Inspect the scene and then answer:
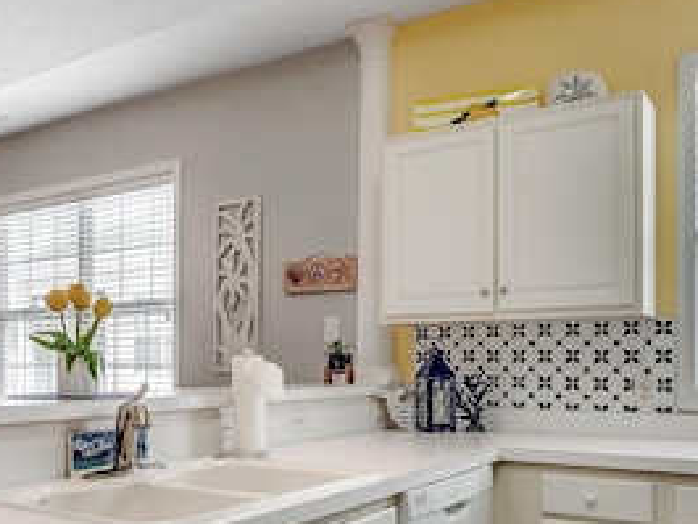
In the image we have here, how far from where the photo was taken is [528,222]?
2.94 metres

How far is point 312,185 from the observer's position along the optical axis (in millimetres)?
3825

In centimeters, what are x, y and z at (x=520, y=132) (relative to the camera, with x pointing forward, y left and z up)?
(299, -59, 45)

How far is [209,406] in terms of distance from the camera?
7.78 feet

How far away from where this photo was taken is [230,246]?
408 centimetres

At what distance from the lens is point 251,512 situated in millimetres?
1543

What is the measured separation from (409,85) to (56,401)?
226 centimetres

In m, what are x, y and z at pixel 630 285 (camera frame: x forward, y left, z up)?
(2.78, -0.91, -0.09)

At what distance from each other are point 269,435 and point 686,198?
170 centimetres

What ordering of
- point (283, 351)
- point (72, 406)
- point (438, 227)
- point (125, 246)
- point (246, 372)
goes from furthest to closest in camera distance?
point (125, 246) > point (283, 351) > point (438, 227) > point (246, 372) > point (72, 406)

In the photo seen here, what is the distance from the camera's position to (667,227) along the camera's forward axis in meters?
3.04

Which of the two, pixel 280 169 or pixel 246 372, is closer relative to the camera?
pixel 246 372

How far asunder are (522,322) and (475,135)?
30.0 inches

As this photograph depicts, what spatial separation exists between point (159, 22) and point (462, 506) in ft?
7.83

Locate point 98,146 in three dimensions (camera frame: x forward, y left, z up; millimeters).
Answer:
(4735, 1512, 690)

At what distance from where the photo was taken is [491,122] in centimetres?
303

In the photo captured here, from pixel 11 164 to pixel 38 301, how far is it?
948 mm

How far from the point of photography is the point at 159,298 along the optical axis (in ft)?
14.5

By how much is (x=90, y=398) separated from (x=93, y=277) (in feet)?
9.53

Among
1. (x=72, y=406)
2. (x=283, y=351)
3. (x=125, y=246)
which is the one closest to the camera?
(x=72, y=406)

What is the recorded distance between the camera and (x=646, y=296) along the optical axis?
2.87 m

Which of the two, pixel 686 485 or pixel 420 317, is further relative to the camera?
pixel 420 317

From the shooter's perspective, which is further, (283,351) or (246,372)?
(283,351)
